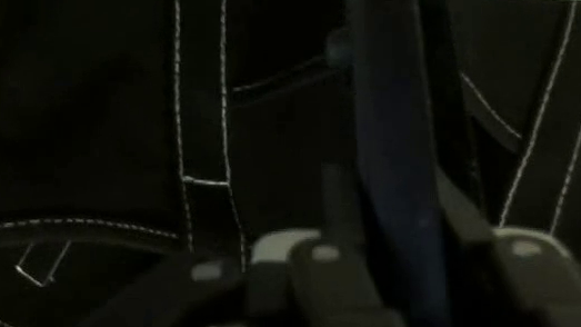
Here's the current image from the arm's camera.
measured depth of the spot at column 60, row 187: 361 mm
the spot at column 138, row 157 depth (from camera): 385 mm
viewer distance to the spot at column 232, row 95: 413 mm
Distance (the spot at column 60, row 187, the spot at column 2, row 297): 134 mm
